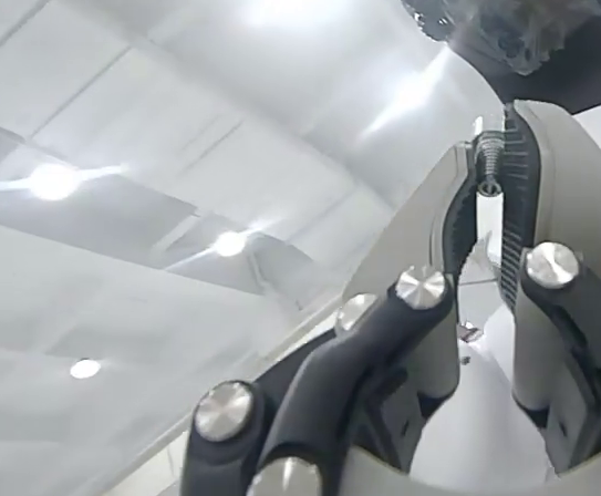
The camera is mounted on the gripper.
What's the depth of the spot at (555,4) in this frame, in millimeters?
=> 301 millimeters
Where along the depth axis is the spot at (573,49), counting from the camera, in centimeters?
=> 30.7 centimeters
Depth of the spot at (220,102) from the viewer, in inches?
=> 204.7 inches
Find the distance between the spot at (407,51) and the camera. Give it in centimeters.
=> 487.9 centimeters
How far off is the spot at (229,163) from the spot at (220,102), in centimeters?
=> 75.9 centimeters
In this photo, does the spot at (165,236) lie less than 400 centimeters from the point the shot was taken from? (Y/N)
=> N
